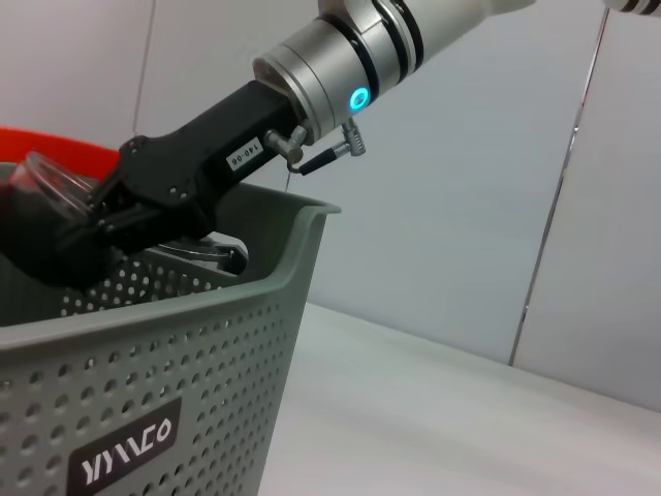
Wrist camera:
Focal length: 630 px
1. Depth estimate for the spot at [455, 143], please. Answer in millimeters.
861
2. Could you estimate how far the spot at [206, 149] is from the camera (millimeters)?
363
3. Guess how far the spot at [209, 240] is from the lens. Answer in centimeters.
59.1
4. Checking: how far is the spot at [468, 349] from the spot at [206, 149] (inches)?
23.7
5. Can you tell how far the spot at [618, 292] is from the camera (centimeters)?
78.9
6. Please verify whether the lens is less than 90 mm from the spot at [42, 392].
No
